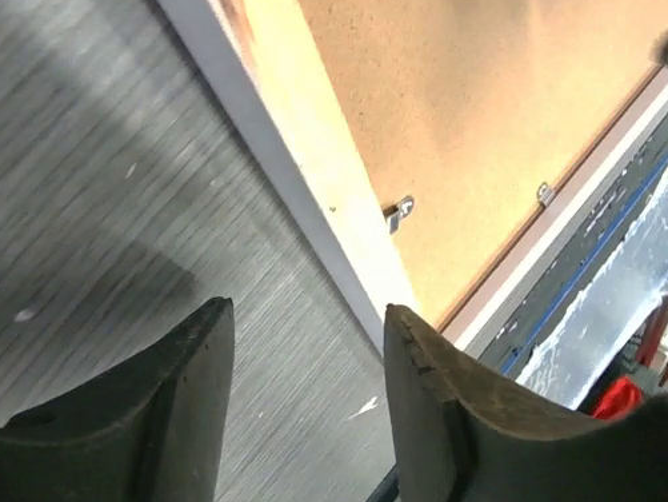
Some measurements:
[request] Which of the point at [171, 265] and the point at [583, 226] is at the greater distance from the camera? Answer in a sentence.
[reply] The point at [583, 226] lies farther out.
[request] Along the viewing direction, how far away is the point at [508, 414]? (in inches) Answer in a sentence.
[reply] I'd estimate 3.0 in.
[request] Tell me: the point at [598, 411] or the point at [508, 2], which is nearer the camera? Tell me briefly.
[reply] The point at [508, 2], it seems.
[request] What's the z-distance of the point at [462, 39] from the camera? (in inches) Answer in a sentence.
[reply] That's 6.7 in.
[request] Range to the point at [148, 23]? (in inches) Tell me briefly.
[reply] 4.0 in, roughly.
